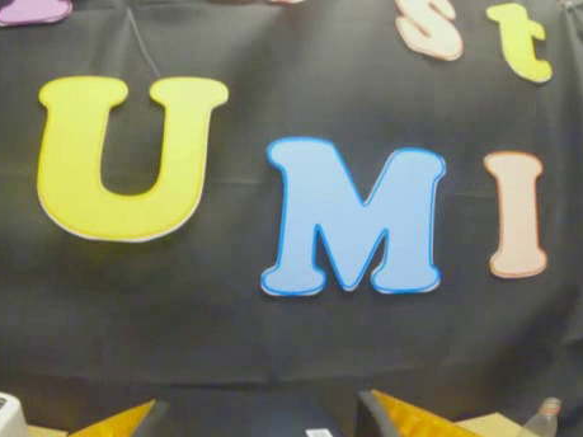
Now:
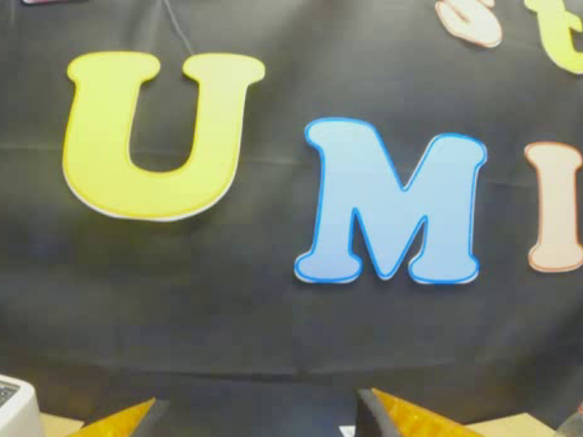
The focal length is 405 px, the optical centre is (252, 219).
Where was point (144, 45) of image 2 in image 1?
[112, 69]
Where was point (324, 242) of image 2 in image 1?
[288, 256]
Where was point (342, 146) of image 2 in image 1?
[303, 165]
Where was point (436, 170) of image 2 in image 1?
[395, 185]
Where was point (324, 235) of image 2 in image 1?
[288, 250]
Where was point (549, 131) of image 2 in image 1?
[509, 141]
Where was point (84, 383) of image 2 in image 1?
[66, 396]
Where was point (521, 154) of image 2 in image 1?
[480, 165]
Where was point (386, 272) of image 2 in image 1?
[350, 283]
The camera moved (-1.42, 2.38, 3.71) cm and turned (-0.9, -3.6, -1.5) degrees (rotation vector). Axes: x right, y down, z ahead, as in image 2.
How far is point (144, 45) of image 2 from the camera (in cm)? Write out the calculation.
Match in image 1: (112, 69)
Lens distortion: too large to triangulate
Depth ~ 68.3 cm
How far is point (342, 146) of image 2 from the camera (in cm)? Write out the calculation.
Match in image 1: (303, 165)
Lens distortion: too large to triangulate
Depth ~ 69.1 cm
